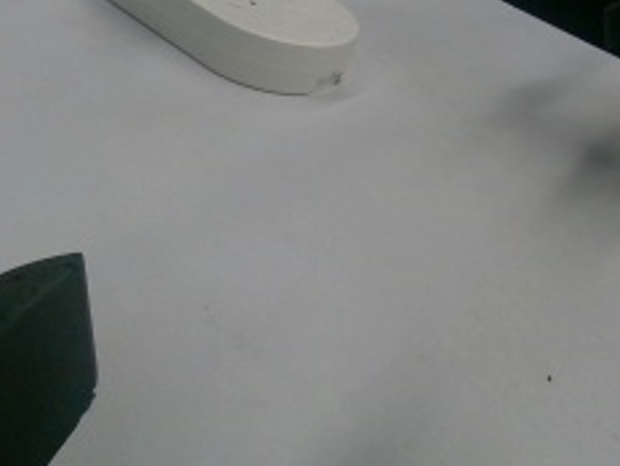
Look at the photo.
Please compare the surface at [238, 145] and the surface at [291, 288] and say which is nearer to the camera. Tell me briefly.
I'd say the surface at [291, 288].
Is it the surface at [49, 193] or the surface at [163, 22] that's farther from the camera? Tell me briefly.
the surface at [163, 22]
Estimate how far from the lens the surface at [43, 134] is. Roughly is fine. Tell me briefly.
Close to 24 centimeters.
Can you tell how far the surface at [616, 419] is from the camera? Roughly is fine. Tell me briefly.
Its depth is about 21 centimeters.
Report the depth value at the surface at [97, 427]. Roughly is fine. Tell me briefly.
It's roughly 16 centimeters from the lens.
